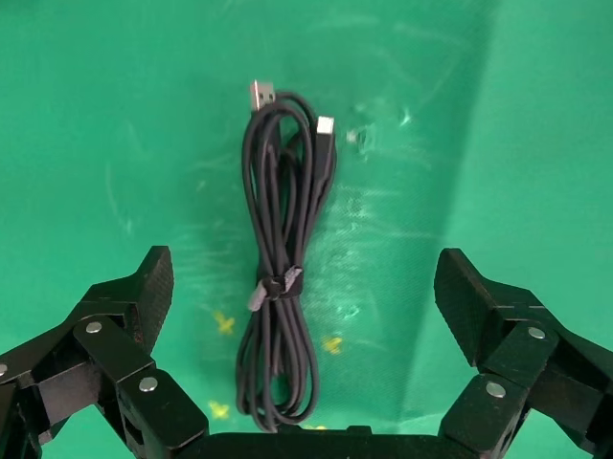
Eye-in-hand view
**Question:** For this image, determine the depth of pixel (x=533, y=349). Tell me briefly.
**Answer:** Depth: 100 millimeters.

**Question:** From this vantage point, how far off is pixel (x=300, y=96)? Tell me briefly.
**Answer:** Close to 205 millimeters.

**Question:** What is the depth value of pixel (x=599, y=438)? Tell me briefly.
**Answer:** Around 100 millimeters.

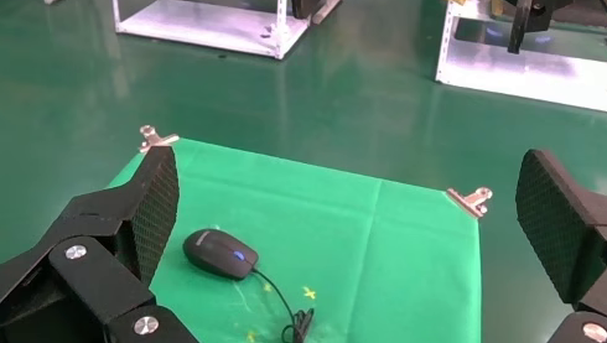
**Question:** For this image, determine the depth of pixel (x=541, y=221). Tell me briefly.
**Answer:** Depth: 142 millimeters.

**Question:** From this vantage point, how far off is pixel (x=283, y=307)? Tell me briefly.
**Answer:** Close to 699 millimeters.

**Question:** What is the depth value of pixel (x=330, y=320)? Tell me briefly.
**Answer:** Around 689 millimeters.

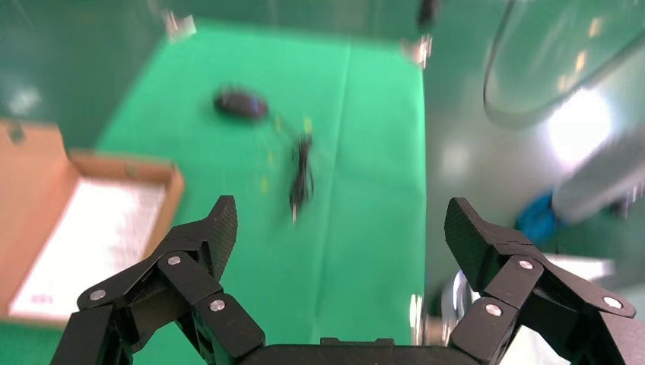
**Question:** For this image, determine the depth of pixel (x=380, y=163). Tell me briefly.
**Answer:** Depth: 583 millimeters.

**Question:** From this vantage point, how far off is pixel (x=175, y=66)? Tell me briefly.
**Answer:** Close to 692 millimeters.

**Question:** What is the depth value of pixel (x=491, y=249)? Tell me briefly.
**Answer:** Around 118 millimeters.

